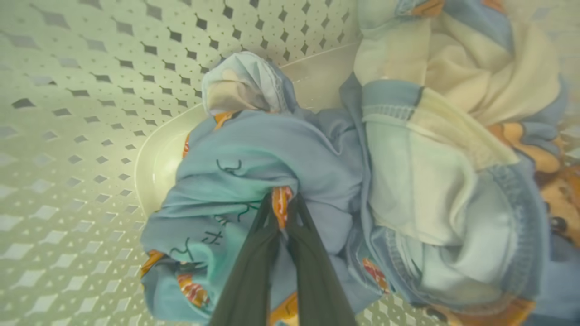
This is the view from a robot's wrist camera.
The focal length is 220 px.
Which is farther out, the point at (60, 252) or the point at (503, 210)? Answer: The point at (60, 252).
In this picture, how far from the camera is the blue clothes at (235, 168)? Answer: 9.0 centimetres.
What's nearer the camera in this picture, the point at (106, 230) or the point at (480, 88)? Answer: The point at (480, 88).
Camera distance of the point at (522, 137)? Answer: 7.6 centimetres.
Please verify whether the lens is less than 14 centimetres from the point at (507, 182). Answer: Yes.
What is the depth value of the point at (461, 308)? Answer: 8.7 centimetres.
